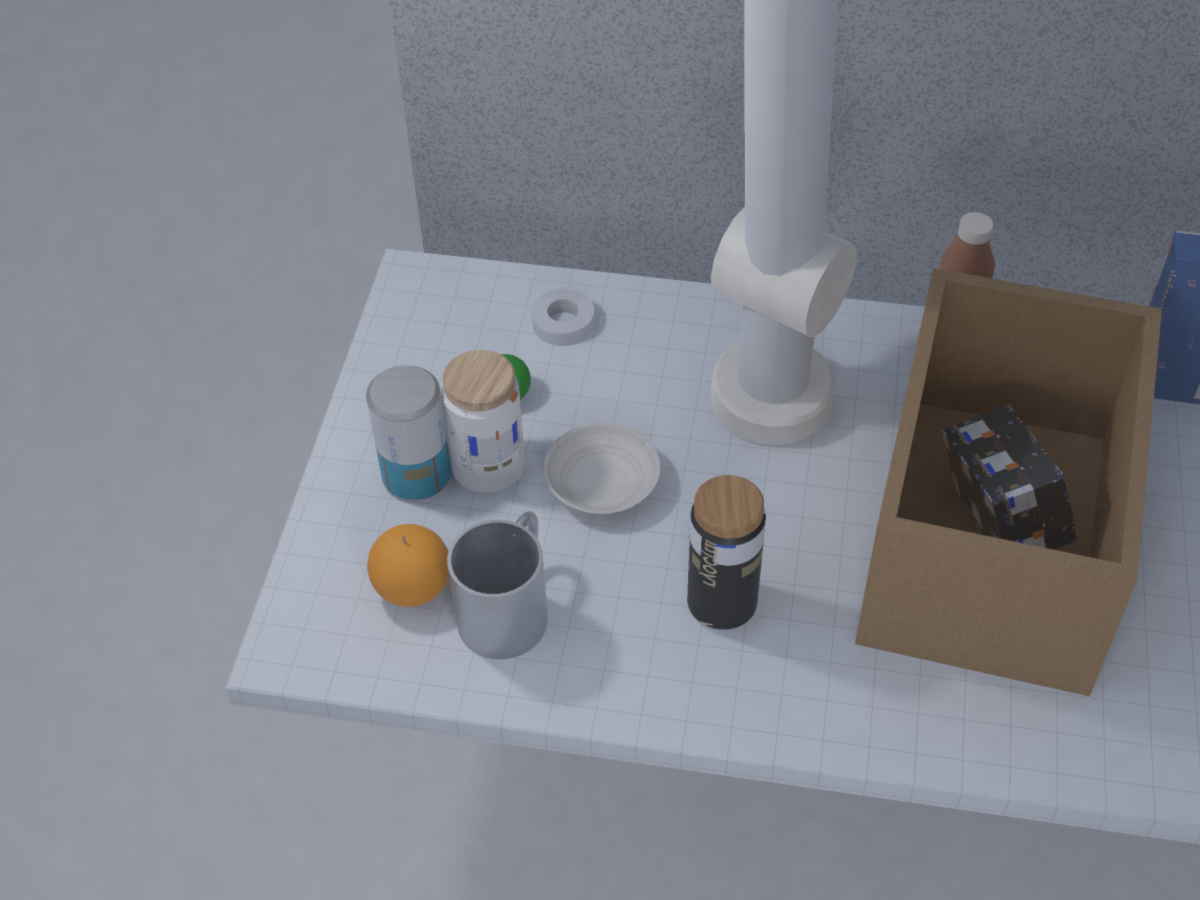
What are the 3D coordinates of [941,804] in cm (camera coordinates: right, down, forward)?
(28.1, 29.2, 134.3)

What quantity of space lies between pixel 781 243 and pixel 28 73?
2.066m

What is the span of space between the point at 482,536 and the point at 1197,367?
69.8 centimetres

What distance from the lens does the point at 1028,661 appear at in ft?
4.475

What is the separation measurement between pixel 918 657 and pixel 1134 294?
62.6 cm

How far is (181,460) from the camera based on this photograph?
2.392 meters

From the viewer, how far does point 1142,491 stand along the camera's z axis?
4.269ft

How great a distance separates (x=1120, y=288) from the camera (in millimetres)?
1809

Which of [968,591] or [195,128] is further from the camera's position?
[195,128]

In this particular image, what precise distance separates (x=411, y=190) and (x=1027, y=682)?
165.9cm

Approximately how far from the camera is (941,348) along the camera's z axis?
1.521 metres

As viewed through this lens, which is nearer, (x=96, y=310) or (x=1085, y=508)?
(x=1085, y=508)

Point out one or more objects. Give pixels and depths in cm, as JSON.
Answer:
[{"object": "jar", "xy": [483, 420], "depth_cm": 144.2}]

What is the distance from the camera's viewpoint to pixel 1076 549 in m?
1.471

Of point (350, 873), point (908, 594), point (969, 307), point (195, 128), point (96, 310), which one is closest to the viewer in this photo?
point (908, 594)

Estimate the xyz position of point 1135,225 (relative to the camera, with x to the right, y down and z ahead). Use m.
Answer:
(0.570, -0.239, 1.737)

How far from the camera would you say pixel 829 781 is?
134.5 cm

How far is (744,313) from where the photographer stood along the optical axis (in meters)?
1.490
